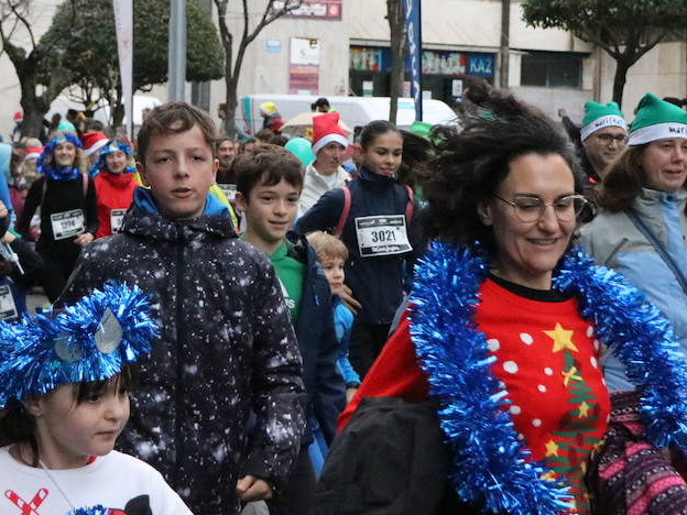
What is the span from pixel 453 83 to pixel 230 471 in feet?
129

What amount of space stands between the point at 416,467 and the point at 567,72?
1723 inches

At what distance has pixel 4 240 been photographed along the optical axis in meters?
7.12

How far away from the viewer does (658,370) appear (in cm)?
285

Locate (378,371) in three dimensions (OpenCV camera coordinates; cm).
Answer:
(7, 23, 278)

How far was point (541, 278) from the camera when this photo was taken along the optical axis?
2.89m

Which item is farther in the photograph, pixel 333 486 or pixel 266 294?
pixel 266 294

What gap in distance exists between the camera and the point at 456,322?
2.71 m

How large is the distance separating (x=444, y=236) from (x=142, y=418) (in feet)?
3.37

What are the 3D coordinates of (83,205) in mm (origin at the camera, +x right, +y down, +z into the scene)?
(-1947, -390, 10168)

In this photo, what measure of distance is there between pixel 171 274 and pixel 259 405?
17.6 inches

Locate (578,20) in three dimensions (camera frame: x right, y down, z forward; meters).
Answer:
(6.09, -6.15, 35.38)

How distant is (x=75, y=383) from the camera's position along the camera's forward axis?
8.65 feet

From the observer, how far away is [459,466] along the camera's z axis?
2604 mm

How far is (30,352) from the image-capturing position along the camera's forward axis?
261 centimetres

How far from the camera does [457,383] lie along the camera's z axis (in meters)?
2.62

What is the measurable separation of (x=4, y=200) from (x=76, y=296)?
11.1 ft

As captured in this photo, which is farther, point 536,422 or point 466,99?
point 466,99

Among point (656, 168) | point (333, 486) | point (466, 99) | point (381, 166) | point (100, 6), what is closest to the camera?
point (333, 486)

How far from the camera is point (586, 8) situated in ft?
114

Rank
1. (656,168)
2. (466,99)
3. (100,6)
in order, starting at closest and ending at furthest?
1. (466,99)
2. (656,168)
3. (100,6)

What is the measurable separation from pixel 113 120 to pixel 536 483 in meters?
23.7

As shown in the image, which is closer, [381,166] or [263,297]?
[263,297]
